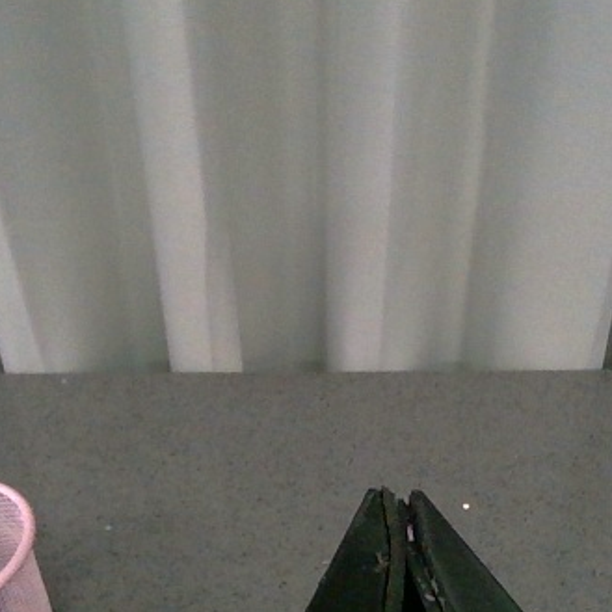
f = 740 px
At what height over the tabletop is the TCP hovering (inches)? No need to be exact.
The drop is 11 inches.
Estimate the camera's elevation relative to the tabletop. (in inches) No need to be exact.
The camera is at 14 inches.
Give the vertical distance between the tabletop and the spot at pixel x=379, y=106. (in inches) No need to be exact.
Its height is 9 inches.
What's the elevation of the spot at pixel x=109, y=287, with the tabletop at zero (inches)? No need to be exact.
Its height is 2 inches.
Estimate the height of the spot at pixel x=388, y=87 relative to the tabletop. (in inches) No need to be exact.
It's 9 inches up.
